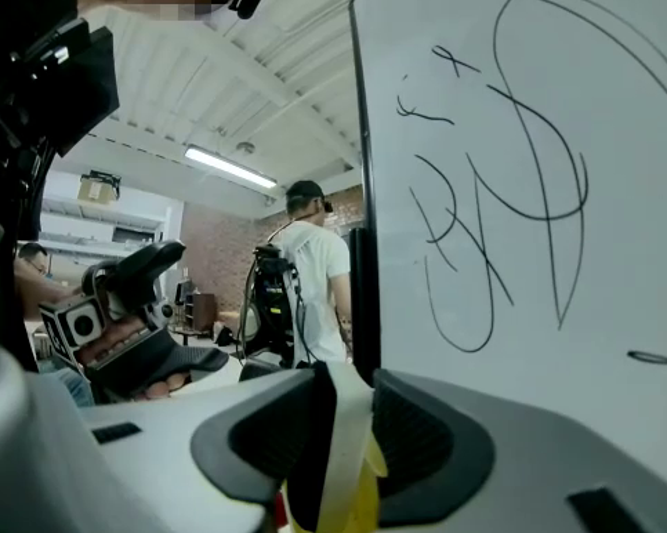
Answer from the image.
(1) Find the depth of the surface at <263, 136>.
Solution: 225.4 centimeters
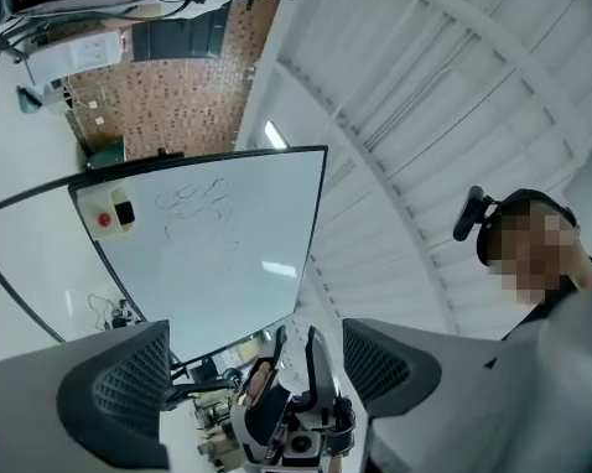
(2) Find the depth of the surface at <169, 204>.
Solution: 46.0 centimeters
